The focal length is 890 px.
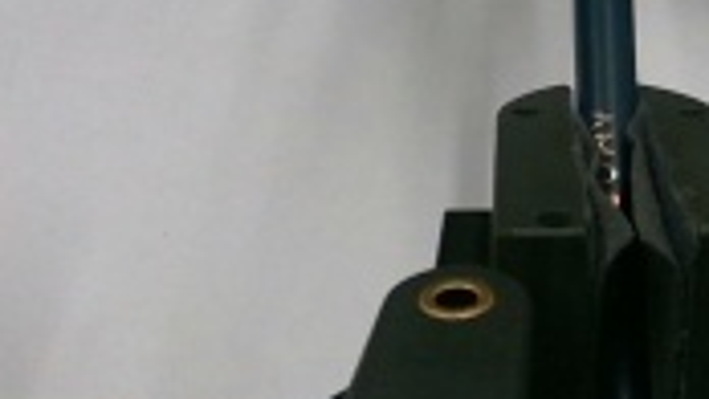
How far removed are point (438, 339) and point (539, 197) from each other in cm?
1.9

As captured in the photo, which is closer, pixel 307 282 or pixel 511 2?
pixel 307 282

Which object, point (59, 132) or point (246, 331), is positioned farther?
point (59, 132)

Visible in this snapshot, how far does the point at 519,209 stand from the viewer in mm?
78

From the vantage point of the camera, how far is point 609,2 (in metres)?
0.10

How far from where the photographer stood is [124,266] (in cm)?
21.3

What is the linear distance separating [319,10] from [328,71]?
32 millimetres

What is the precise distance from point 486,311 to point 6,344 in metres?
0.16

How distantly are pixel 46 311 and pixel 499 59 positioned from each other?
126 millimetres

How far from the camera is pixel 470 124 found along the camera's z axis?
22.3 cm

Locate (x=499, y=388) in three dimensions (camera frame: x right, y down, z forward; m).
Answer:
(0.010, 0.014, 0.062)

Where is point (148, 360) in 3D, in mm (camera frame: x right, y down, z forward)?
(-41, 33, 193)

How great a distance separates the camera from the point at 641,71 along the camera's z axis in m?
0.22

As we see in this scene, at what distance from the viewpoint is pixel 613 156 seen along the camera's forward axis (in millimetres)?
94

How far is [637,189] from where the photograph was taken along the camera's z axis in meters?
0.09

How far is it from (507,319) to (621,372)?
0.02 metres

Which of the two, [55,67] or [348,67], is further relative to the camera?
[55,67]

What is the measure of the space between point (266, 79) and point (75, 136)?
52 mm

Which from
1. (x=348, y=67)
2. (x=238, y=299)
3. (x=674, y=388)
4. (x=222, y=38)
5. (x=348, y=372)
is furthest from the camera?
(x=222, y=38)

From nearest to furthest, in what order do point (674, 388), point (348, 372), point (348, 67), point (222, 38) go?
point (674, 388) → point (348, 372) → point (348, 67) → point (222, 38)

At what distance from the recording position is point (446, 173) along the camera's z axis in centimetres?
21.2

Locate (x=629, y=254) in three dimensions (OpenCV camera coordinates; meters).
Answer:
(0.028, 0.006, 0.086)

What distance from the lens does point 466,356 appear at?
6.6 centimetres
